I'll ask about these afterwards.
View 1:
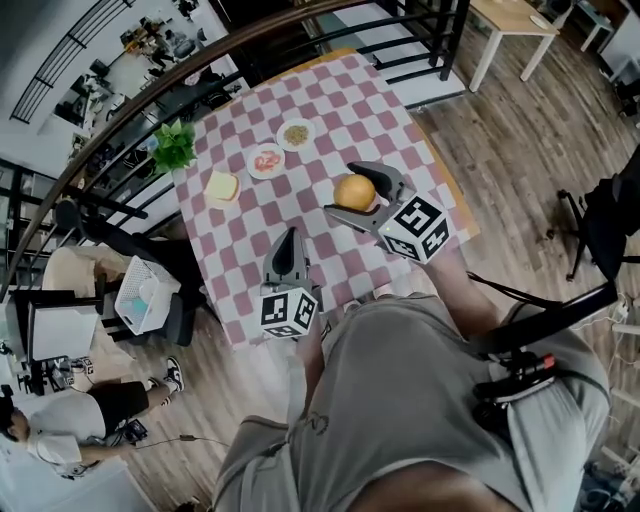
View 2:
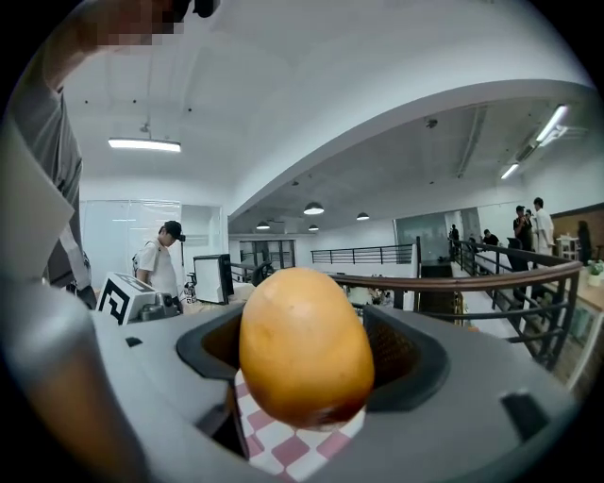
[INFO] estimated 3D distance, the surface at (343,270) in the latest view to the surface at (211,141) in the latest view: 7.27 m
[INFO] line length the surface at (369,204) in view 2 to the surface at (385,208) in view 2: 0.74 m
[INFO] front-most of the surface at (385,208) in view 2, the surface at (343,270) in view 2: the surface at (385,208) in view 2
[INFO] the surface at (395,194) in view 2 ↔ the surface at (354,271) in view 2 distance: 4.00 m
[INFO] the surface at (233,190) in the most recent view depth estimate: 3.04 m
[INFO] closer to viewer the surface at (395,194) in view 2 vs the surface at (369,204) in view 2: the surface at (395,194) in view 2
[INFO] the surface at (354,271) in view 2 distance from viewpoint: 6.81 m
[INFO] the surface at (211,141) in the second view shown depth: 2.40 m
